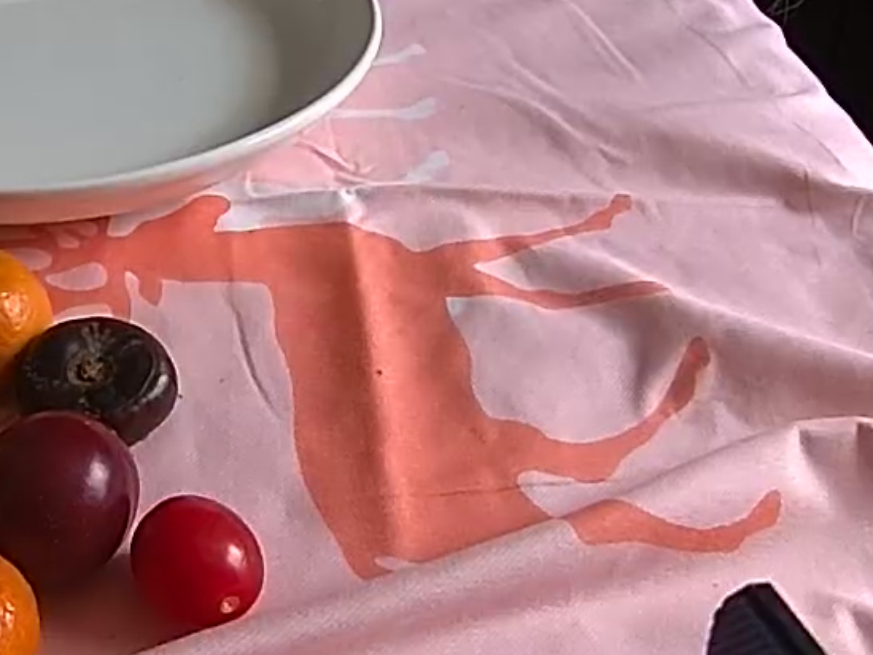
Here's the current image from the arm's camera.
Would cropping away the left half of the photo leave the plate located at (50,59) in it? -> No.
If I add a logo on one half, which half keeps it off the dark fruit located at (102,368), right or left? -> Right.
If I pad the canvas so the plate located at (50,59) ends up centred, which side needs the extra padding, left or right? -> Left.
